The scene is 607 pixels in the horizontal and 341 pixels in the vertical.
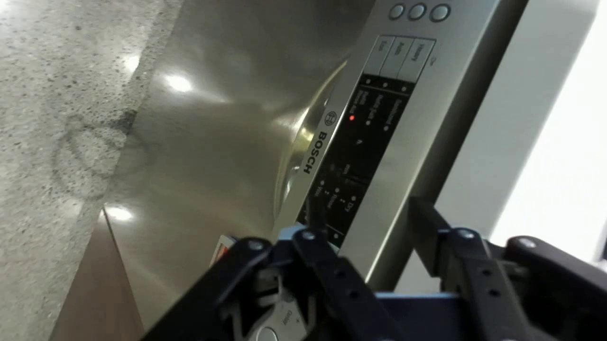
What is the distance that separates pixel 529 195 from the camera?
0.200 metres

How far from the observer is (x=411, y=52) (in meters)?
0.233

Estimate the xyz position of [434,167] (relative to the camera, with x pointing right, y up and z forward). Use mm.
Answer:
(80, 3, 217)

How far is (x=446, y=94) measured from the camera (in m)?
0.213

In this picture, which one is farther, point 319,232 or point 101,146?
point 101,146

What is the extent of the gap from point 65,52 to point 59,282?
484 mm

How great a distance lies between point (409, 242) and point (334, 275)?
0.469ft

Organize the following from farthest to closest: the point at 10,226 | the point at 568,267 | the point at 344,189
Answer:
the point at 10,226 > the point at 344,189 > the point at 568,267

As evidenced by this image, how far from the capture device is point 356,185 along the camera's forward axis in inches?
9.41

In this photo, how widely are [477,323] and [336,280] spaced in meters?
0.034

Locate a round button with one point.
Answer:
[266,333]

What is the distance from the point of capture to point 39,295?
2.415 feet

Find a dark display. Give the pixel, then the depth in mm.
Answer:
(362, 146), 242 mm

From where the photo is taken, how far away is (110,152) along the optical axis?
2.504 feet

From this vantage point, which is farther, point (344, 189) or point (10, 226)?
point (10, 226)

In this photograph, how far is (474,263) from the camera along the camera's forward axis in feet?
0.329

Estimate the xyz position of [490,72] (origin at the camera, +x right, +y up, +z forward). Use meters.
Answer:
(0.114, 0.062, 0.214)

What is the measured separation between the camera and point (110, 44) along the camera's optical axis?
719 millimetres

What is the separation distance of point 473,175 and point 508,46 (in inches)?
3.15
